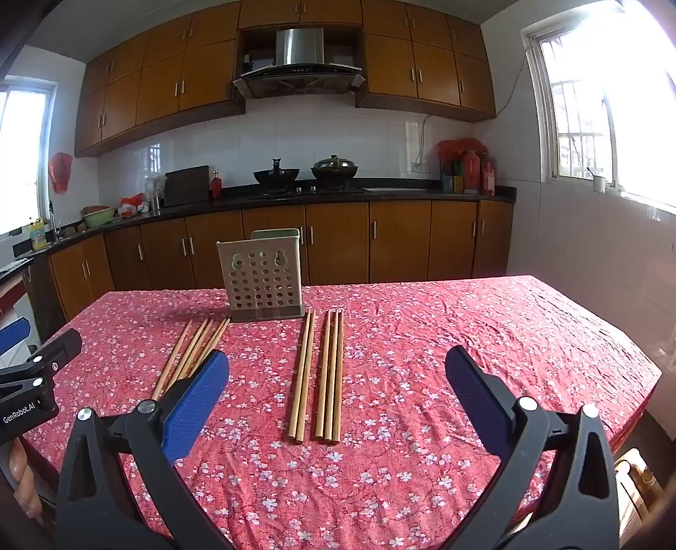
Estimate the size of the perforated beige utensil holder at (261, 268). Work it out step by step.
Physical size ≈ 15.5 cm
Opposite edges: (257, 231), (264, 319)
Size in the image = √((264 − 257)² + (319 − 231)²) = 88 px
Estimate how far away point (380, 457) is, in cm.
19.5
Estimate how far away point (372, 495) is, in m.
0.158
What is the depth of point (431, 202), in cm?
156.3
